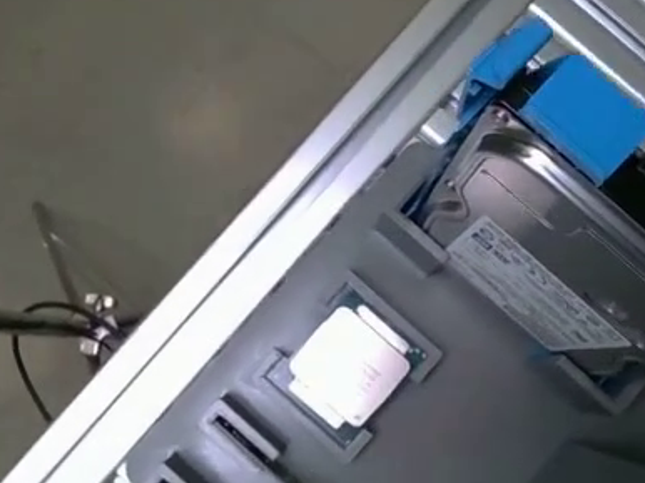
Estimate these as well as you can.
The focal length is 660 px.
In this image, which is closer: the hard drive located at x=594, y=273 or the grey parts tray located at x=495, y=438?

The hard drive is closest.

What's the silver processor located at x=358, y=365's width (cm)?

Just about 5 centimetres.

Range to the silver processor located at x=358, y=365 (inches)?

11 inches.

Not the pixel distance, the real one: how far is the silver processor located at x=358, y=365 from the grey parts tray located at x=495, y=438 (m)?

Best guess: 0.07 metres.

